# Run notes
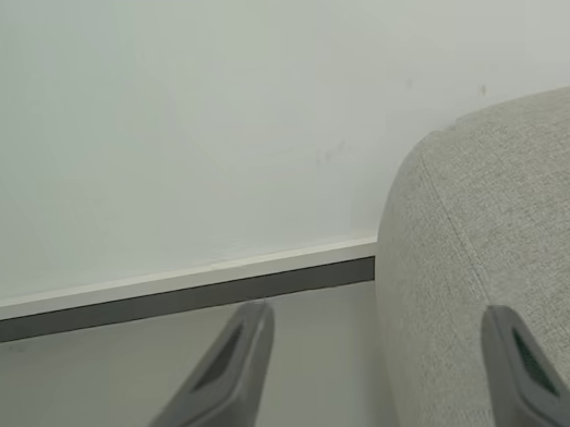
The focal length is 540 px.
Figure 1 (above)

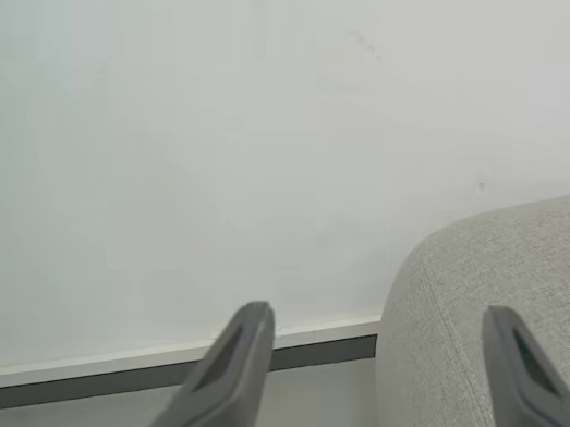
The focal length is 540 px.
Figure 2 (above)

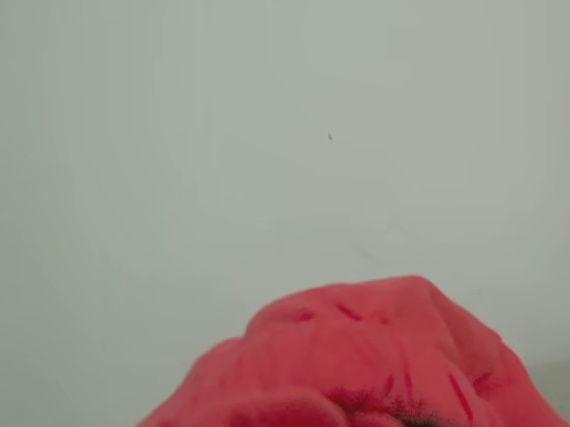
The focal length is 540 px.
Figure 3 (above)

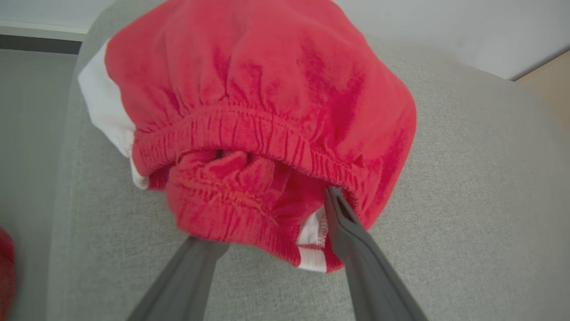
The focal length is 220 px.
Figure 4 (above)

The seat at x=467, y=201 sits 18.5 centimeters from the camera.
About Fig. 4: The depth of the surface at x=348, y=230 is 8.1 centimeters.
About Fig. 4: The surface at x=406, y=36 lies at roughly 52.4 centimeters from the camera.
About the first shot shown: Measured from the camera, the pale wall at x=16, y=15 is 58.6 centimeters away.
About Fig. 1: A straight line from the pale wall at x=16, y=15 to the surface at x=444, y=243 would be 49.5 centimeters long.
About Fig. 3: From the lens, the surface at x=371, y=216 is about 71.7 centimeters away.
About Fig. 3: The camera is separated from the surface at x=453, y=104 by 68.0 centimeters.
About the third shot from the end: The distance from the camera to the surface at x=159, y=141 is 63.6 centimeters.
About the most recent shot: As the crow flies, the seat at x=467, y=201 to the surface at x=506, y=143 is 12.4 centimeters.
